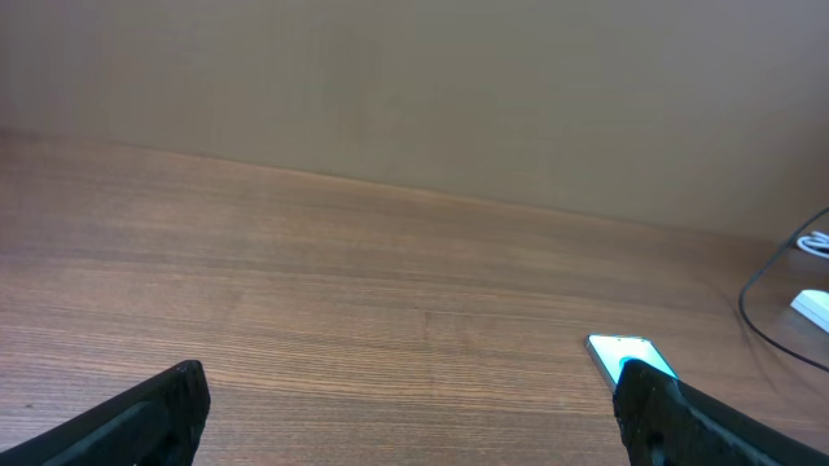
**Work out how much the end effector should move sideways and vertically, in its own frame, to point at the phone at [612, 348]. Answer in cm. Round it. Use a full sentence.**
In gripper coordinates, pointing the fingers straight at the phone at [612, 348] calls for a shift of 18cm right and 20cm down.

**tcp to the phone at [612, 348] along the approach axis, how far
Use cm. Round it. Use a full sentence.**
Counting only the direction the gripper points, the phone at [612, 348] is ahead of the jaw tips by 23cm.

